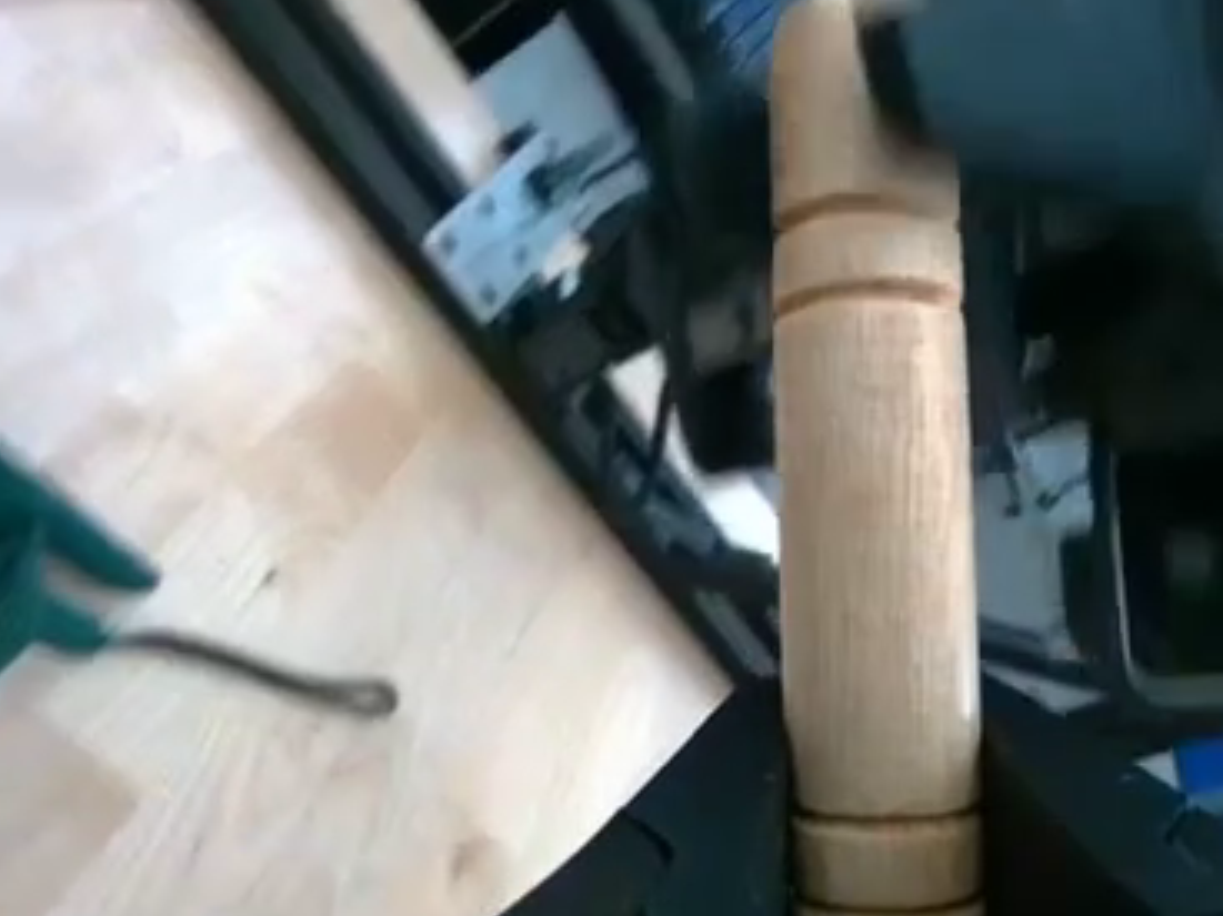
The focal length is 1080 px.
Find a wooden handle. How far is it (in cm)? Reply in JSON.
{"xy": [874, 574], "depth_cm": 8.7}
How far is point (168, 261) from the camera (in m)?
0.401
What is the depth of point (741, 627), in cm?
64.0
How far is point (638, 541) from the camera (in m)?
0.590
